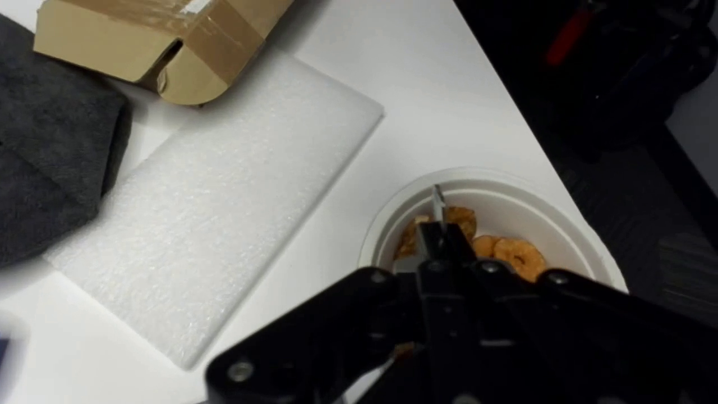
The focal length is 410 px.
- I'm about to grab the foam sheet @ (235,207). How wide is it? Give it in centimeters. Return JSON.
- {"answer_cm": 11.4}
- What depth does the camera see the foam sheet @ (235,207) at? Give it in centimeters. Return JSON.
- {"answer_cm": 28.2}
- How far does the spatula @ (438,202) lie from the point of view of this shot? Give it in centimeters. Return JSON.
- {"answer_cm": 22.0}
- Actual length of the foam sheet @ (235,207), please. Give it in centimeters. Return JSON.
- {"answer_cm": 23.1}
